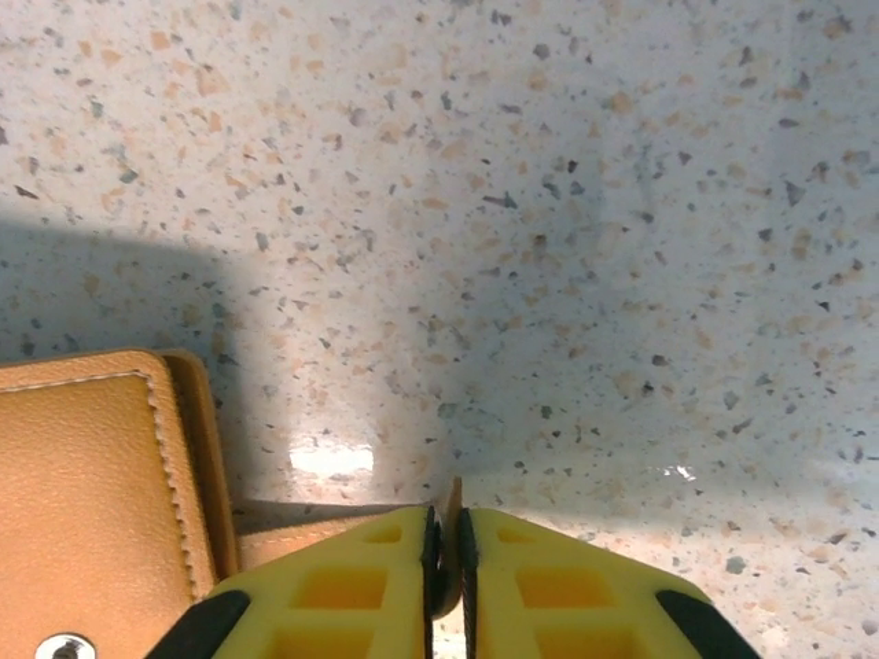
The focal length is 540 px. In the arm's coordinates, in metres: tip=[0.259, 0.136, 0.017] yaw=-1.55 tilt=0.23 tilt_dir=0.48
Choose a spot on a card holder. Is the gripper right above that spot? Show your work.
Card holder: at (95, 494)
Going straight down, the gripper lands at: (453, 512)
Gap right in the image ≈ -0.066 m
Gap up in the image ≈ 0.004 m
Image right, in the arm's axes = (cos(yaw), sin(yaw)) = (cos(-1.55), sin(-1.55)) = (0.021, -1.000)
Image up, in the arm's axes = (-sin(yaw), cos(yaw)) = (1.000, 0.021)
Move = gap right · image right + gap up · image up = -0.066 · (0.021, -1.000) + 0.004 · (1.000, 0.021) = (0.003, 0.066) m
New position = tip + move = (0.259, 0.136) + (0.003, 0.066) = (0.262, 0.202) m
Distance to move = √(0.003² + 0.066²) = 0.066 m
Lined up (within 0.02 m)? 0.066 ≥ 0.02, so no
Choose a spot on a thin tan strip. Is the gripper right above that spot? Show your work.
Thin tan strip: at (328, 523)
Going straight down, the gripper lands at: (453, 512)
Gap right in the image ≈ -0.026 m
Gap up in the image ≈ -0.006 m
Image right, in the arm's axes = (cos(yaw), sin(yaw)) = (cos(-1.55), sin(-1.55)) = (0.021, -1.000)
Image up, in the arm's axes = (-sin(yaw), cos(yaw)) = (1.000, 0.021)
Move = gap right · image right + gap up · image up = -0.026 · (0.021, -1.000) + (-0.006) · (1.000, 0.021) = (-0.007, 0.026) m
New position = tip + move = (0.259, 0.136) + (-0.007, 0.026) = (0.252, 0.162) m
Distance to move = √((-0.007)² + 0.026²) = 0.027 m
Lined up (within 0.02 m)? 0.027 ≥ 0.02, so no
